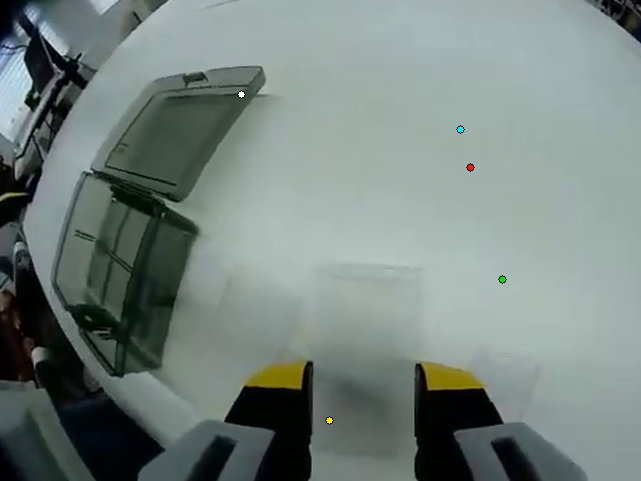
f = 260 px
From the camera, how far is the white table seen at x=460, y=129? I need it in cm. 15.3
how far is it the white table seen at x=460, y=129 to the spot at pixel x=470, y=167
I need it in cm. 3.1
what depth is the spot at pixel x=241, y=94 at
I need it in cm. 15.9
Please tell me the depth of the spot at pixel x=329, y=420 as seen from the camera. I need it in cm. 12.5
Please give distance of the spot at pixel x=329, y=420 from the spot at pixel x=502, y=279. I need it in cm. 12.8
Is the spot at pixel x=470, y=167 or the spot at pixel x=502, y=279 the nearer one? spot at pixel x=502, y=279
